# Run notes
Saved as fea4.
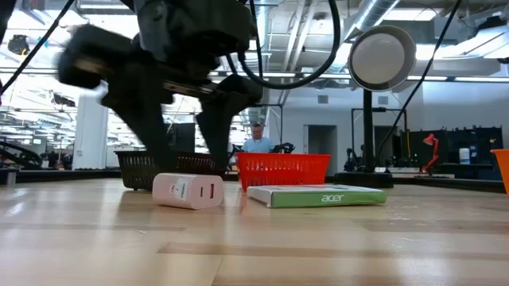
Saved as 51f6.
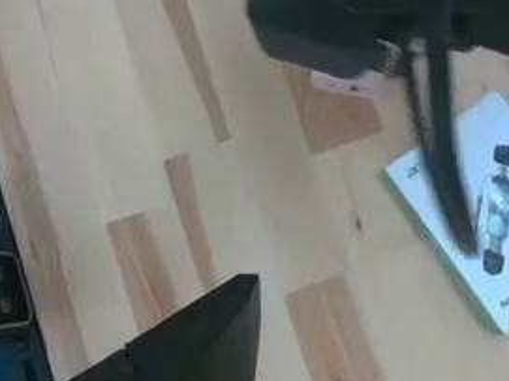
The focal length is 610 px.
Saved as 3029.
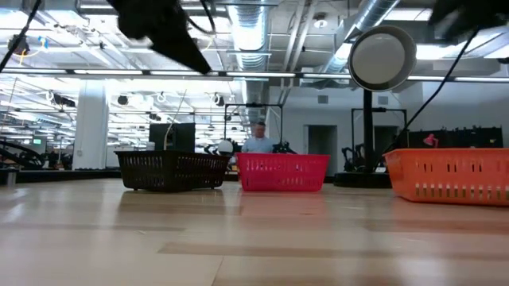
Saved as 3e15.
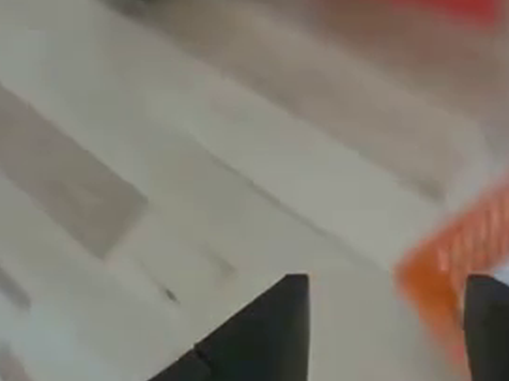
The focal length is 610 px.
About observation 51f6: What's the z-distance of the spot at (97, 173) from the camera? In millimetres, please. Approx. 389 mm
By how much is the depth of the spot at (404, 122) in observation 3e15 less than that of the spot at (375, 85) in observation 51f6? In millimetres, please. 61 mm
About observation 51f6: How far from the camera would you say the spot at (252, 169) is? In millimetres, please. Approx. 379 mm
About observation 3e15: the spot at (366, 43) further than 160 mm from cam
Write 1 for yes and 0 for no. 1
